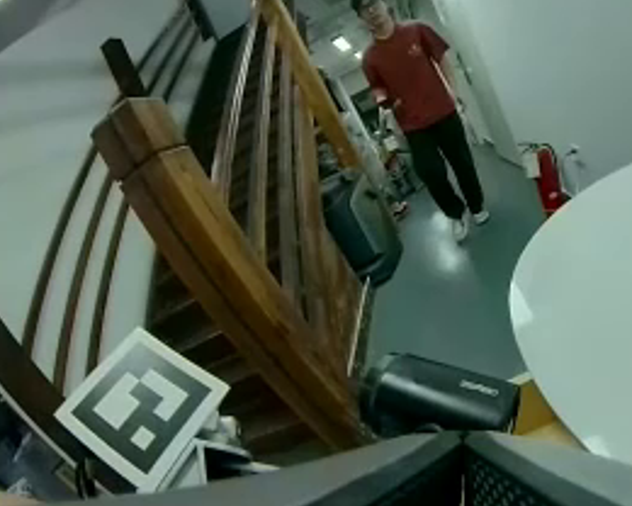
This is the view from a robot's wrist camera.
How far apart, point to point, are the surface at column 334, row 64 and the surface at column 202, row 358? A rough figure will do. 420 centimeters
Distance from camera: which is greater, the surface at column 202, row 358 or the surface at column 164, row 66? the surface at column 164, row 66
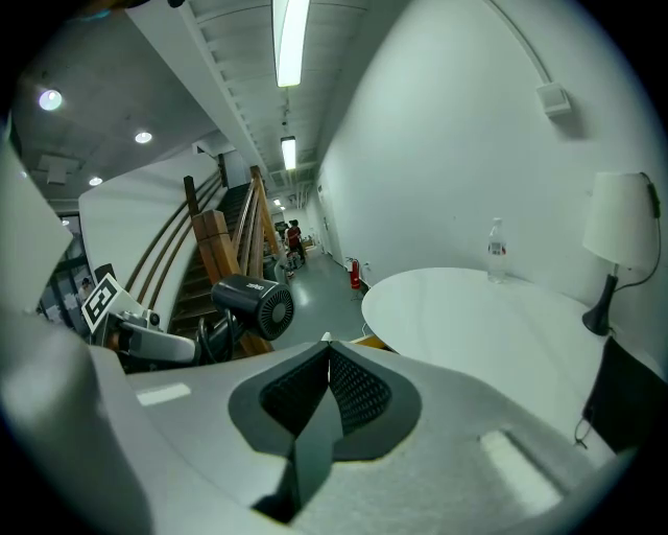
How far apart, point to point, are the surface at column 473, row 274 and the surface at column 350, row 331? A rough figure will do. 120 centimeters
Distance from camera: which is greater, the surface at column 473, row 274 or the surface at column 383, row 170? the surface at column 383, row 170
